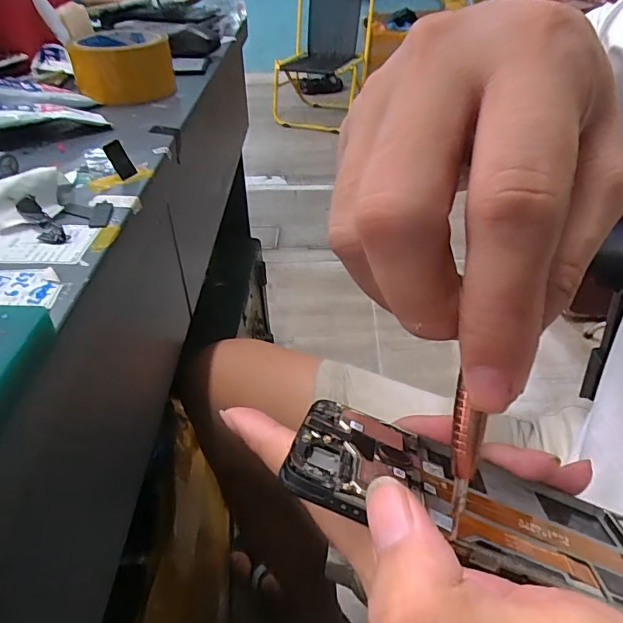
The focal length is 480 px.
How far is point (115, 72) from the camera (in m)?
0.466
